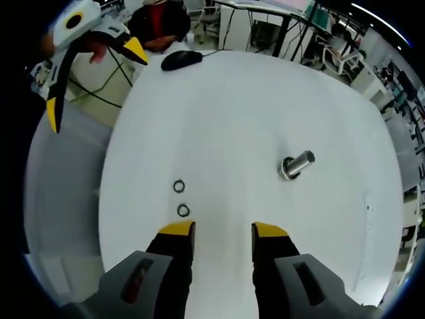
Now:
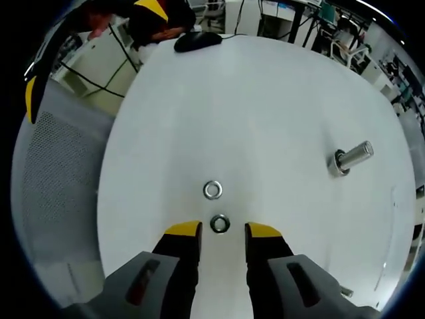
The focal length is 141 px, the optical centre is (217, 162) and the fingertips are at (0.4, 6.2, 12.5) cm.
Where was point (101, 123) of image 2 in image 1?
[100, 134]
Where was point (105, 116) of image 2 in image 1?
[104, 127]
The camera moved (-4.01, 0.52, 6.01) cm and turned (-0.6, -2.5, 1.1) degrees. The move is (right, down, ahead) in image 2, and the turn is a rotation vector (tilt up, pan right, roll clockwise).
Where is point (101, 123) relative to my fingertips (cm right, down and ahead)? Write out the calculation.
In image 1: (100, 134)
Lens distortion: too large to triangulate
Depth by eye ≈ 16.3 cm
Right of the camera ≈ -18.7 cm
Down from the camera ≈ -6.3 cm
From the fingertips = (right, down, depth) - fingertips = (-18.7, -6.3, 16.3) - (0.4, 6.2, 12.5) = (-19.1, -12.5, 3.8) cm
Would closing now pinch that exact spot? no
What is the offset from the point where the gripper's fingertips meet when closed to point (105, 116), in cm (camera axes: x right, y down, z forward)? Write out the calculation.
In image 1: (104, 127)
Lens distortion: too large to triangulate
Depth by eye ≈ 17.0 cm
Right of the camera ≈ -18.5 cm
Down from the camera ≈ -7.7 cm
From the fingertips = (right, down, depth) - fingertips = (-18.5, -7.7, 17.0) - (0.4, 6.2, 12.5) = (-18.9, -13.9, 4.5) cm
Would closing now pinch that exact spot? no
